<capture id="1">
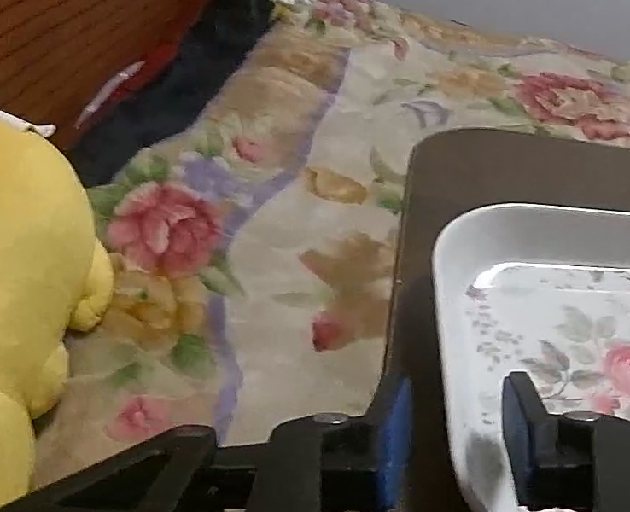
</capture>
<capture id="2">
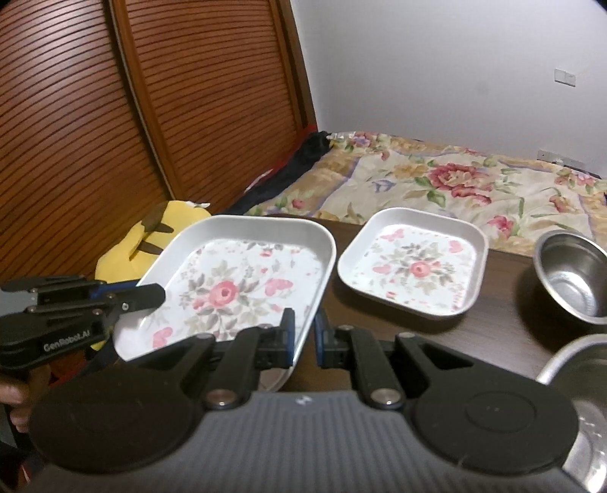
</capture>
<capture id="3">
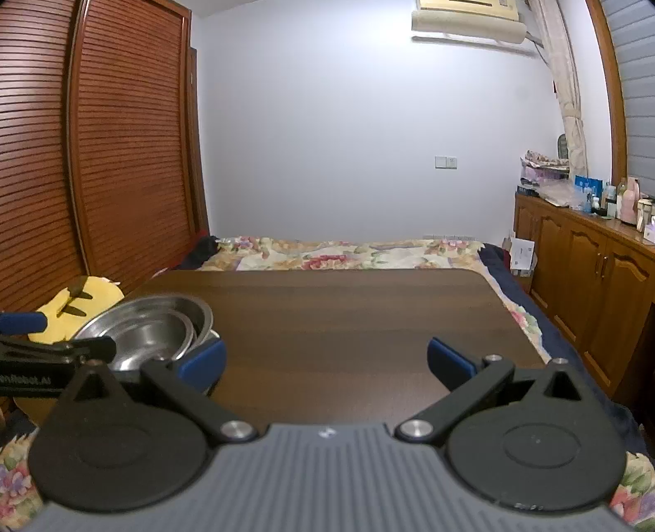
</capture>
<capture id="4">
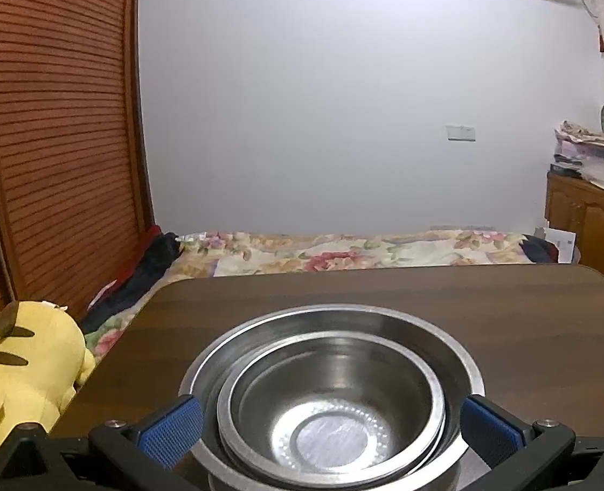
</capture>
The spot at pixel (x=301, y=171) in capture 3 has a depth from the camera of 2.289 meters.
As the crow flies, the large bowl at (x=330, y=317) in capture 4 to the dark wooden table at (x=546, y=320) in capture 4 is 0.283 meters.
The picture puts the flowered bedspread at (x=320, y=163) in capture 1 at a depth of 0.790 meters.
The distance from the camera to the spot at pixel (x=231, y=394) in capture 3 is 0.282 meters.
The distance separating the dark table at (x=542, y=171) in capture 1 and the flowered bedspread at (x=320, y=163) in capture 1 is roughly 0.511 meters.
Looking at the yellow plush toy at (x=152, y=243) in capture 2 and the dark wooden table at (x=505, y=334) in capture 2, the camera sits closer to the dark wooden table.
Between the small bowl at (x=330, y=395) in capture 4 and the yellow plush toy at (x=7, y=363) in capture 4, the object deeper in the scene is the yellow plush toy.
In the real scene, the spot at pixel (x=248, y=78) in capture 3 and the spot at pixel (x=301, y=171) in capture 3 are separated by 0.925 meters, point to point.
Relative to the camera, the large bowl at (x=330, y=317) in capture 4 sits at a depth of 0.285 meters.
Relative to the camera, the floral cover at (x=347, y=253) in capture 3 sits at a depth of 1.515 meters.
